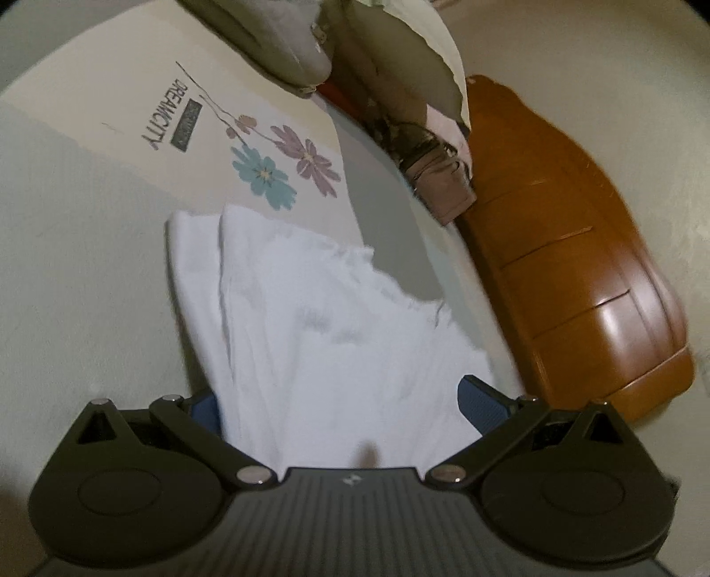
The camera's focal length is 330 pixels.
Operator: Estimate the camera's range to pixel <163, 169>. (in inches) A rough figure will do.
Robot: 6 inches
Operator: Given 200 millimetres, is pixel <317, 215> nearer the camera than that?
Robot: No
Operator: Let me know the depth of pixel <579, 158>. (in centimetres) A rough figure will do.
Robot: 104 centimetres
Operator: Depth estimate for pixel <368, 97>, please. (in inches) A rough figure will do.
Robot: 27 inches
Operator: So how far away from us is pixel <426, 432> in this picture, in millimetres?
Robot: 249 millimetres
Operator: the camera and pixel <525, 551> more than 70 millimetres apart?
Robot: No
